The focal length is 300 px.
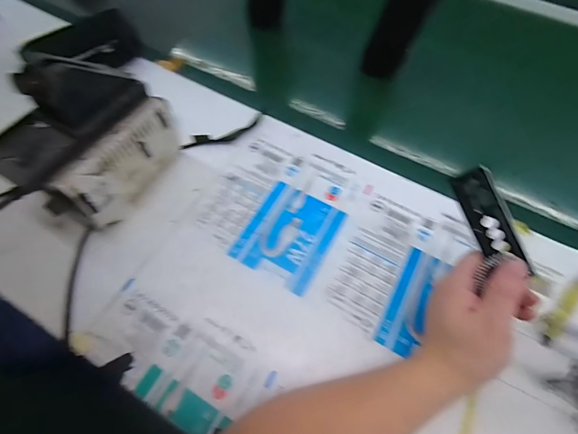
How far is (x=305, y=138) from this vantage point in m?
0.434

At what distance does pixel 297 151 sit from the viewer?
422mm

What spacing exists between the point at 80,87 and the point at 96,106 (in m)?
0.020

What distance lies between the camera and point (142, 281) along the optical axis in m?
0.317

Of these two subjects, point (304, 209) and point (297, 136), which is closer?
point (304, 209)

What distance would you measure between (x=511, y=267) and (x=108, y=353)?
369 mm

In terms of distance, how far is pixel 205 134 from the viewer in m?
0.419

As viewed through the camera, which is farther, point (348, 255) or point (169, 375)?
point (348, 255)

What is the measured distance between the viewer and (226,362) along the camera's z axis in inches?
11.27

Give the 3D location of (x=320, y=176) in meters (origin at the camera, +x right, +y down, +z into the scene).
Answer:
(0.039, -0.052, 0.403)

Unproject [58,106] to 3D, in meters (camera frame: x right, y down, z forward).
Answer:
(-0.208, -0.100, 0.259)

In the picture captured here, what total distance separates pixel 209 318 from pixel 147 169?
18.3cm

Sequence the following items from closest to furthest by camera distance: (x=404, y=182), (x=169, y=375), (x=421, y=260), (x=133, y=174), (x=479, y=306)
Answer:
(x=479, y=306), (x=169, y=375), (x=133, y=174), (x=421, y=260), (x=404, y=182)

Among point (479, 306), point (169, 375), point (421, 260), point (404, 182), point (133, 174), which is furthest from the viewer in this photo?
point (404, 182)

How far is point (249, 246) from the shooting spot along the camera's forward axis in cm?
34.8

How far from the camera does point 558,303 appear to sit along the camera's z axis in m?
0.340

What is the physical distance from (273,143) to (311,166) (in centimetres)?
6.4

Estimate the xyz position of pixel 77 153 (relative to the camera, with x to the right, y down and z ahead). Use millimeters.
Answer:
(-204, -61, 276)

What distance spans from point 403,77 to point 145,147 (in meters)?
0.456

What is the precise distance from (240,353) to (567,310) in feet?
1.121

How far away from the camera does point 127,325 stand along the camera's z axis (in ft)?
0.966

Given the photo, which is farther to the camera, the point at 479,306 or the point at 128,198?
the point at 128,198

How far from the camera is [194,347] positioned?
29.0cm
